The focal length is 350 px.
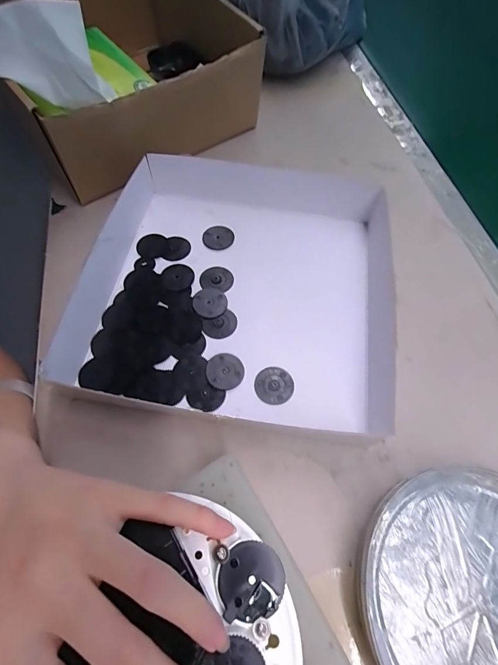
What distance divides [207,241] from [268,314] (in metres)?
0.088

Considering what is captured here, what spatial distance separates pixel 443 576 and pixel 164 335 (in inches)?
8.81

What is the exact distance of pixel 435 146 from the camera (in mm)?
874

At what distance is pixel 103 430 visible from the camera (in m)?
0.228

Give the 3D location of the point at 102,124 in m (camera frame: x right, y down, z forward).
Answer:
(-0.112, -0.159, 0.265)

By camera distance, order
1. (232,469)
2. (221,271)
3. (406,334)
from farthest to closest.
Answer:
1. (221,271)
2. (406,334)
3. (232,469)

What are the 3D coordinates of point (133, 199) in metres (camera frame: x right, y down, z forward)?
(-0.096, -0.111, 0.289)

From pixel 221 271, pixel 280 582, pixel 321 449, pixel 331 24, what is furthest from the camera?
pixel 331 24

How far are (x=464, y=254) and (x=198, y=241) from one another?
0.760ft

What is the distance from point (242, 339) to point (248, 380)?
3.2 cm

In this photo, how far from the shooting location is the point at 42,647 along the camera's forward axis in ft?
0.372

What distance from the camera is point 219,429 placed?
229 mm

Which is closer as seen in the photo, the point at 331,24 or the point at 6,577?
the point at 6,577

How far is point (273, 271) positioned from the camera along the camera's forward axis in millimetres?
286

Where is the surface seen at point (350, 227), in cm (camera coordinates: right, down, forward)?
(9.1, -9.4, 31.1)

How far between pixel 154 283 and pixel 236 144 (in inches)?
8.02

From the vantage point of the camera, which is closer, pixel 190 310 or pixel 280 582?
pixel 280 582

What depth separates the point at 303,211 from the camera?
12.16 inches

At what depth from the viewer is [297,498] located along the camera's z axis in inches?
8.37

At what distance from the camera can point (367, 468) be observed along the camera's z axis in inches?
8.65

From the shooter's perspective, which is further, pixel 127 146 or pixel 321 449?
pixel 127 146

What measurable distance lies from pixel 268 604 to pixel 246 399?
0.114 meters

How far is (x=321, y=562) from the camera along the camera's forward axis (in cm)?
19.7
